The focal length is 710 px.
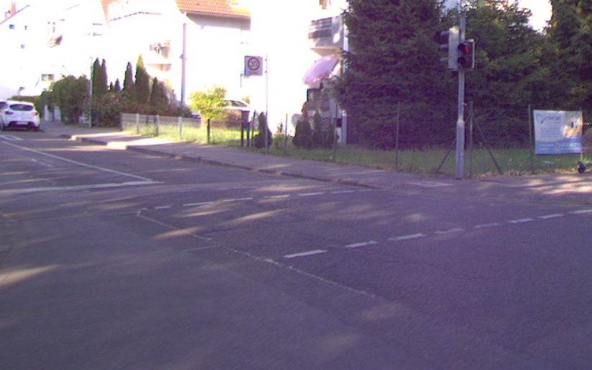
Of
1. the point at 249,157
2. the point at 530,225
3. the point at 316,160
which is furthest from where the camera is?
the point at 249,157

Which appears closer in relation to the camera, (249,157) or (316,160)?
(316,160)

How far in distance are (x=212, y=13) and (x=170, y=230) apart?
3665 cm

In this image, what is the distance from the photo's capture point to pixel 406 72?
77.1 feet

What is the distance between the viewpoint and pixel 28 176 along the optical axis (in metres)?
15.2

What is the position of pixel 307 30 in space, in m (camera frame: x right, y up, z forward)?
(0.49, 6.33, 29.87)

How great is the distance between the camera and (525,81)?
82.7 feet

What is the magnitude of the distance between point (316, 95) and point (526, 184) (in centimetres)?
1700

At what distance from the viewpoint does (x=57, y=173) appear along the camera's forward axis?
51.7 ft

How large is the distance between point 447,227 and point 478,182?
211 inches

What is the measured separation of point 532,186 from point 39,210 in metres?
8.31

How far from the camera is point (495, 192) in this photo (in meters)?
12.3

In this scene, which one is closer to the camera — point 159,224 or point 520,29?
point 159,224

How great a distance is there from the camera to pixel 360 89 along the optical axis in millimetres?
23509

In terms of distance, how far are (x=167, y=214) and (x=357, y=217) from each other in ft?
8.47

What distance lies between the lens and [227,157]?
64.9ft

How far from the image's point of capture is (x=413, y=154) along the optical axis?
2064 centimetres

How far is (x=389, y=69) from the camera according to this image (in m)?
23.7

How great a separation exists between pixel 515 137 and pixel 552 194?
601 inches

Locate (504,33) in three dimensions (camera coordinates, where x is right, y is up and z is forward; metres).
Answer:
(7.70, 5.37, 25.38)

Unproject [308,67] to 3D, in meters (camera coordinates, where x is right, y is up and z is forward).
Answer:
(0.51, 4.65, 29.09)

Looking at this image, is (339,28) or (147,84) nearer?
(339,28)

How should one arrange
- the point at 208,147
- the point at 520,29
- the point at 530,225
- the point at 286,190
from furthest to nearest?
the point at 520,29, the point at 208,147, the point at 286,190, the point at 530,225
